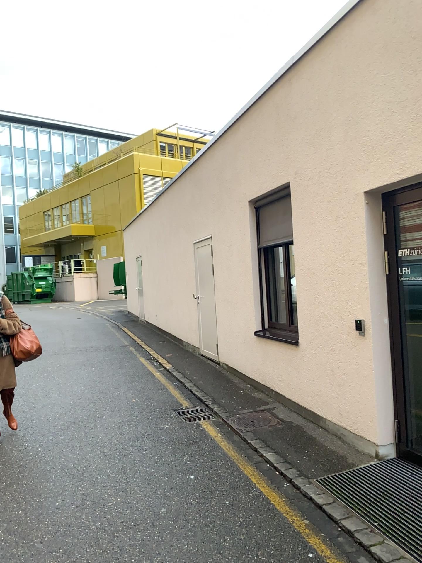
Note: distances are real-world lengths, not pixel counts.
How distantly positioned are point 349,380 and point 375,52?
2.66m

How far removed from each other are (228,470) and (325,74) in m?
3.52

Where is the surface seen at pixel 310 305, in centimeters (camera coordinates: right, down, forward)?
(101, 31, 472)

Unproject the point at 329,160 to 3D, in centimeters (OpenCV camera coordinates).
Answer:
(107, -103, 420)

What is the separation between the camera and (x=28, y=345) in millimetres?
4672

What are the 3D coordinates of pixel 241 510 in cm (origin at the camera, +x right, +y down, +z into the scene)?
(22, 160, 319)

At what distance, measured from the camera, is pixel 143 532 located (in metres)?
2.93

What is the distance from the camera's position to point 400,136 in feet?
10.9

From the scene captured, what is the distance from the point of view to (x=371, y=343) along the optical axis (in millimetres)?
3832

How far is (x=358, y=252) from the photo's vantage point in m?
3.87

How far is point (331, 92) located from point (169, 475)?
3.51 metres

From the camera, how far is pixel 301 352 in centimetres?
497

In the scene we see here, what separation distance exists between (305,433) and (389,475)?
1.11 m

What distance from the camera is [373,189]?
3.60 m

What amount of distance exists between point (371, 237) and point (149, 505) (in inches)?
103

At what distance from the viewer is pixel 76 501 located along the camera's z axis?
332cm

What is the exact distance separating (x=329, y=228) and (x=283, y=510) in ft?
7.78

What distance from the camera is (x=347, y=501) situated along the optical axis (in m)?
3.21
